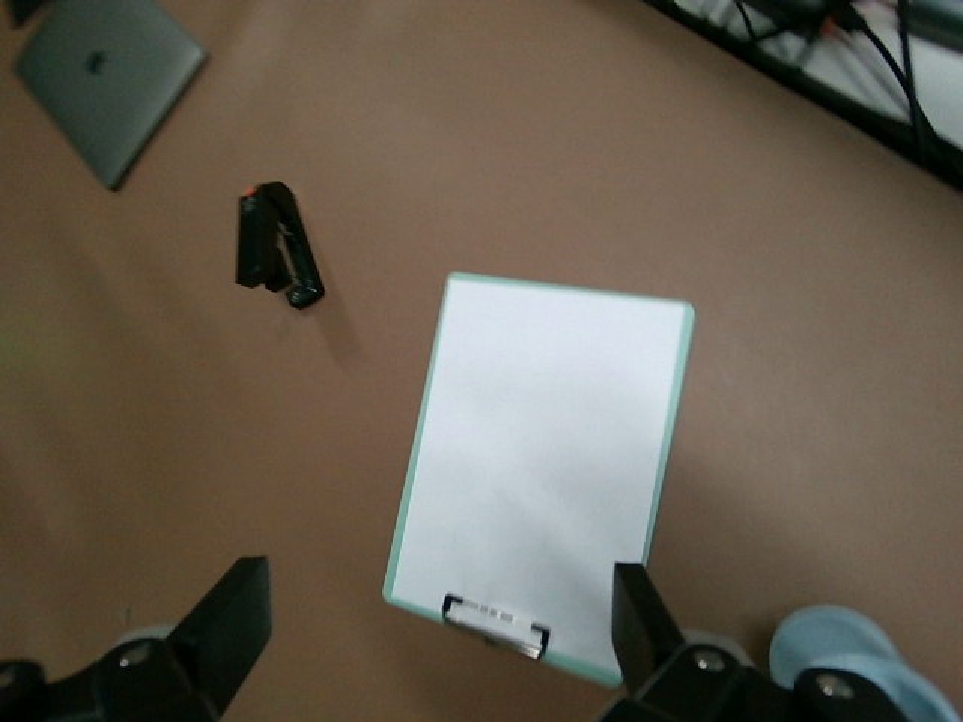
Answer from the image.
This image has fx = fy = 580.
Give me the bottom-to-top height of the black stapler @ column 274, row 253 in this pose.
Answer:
around 3.3 in
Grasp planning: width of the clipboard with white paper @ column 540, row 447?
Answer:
around 8.7 in
